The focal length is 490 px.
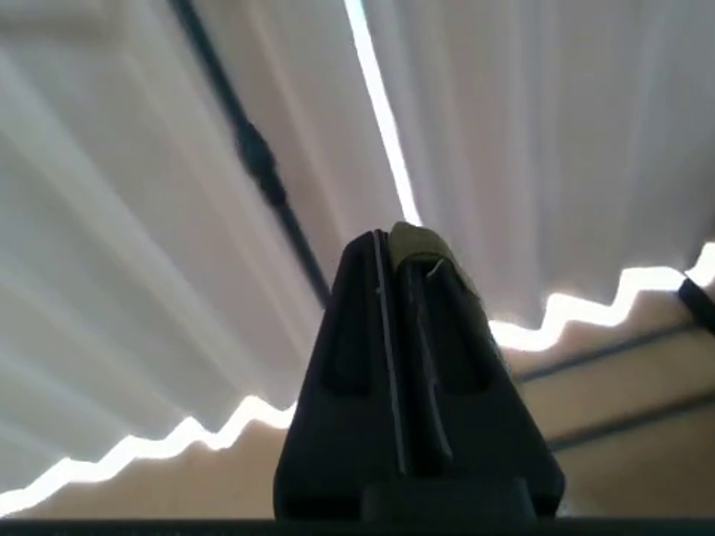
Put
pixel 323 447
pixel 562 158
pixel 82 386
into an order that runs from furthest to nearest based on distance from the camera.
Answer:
pixel 82 386, pixel 562 158, pixel 323 447

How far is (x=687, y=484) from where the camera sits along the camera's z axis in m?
0.90

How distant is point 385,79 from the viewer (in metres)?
0.63

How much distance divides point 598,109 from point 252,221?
57.1cm

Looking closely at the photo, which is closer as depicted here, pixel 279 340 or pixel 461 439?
pixel 461 439

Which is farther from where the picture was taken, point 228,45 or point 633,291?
point 633,291

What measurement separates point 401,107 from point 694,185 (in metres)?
0.64

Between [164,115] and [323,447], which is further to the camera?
[164,115]

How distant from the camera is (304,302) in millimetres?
934

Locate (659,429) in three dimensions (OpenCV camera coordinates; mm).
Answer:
(596, 320, 969)

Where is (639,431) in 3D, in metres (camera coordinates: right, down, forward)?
(0.561, 0.325, 0.977)

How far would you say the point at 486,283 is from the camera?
1.04m

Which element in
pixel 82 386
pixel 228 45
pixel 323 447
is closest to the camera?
pixel 323 447

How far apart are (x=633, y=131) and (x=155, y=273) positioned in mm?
820

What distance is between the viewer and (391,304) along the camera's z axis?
104 mm

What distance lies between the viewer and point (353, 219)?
85.2cm

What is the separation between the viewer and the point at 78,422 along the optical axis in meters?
1.10

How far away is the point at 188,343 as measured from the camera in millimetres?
1004

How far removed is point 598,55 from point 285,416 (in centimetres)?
100.9

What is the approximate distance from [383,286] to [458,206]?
77.3 centimetres

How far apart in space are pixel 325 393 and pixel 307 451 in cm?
1.1

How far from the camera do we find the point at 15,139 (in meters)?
0.62

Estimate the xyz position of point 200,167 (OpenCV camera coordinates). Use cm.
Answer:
(-23.0, -14.7, 70.5)
